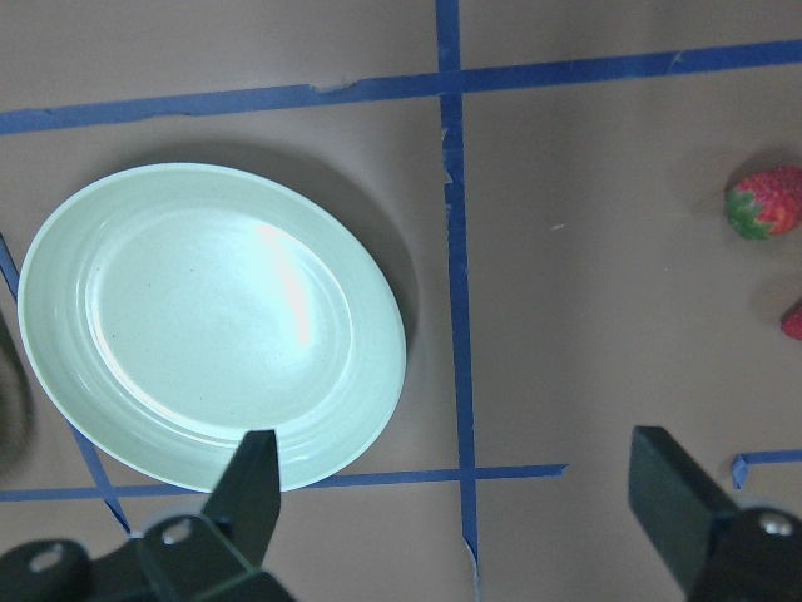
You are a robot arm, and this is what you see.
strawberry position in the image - x=763, y=205
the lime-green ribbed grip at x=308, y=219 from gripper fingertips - Not in the image
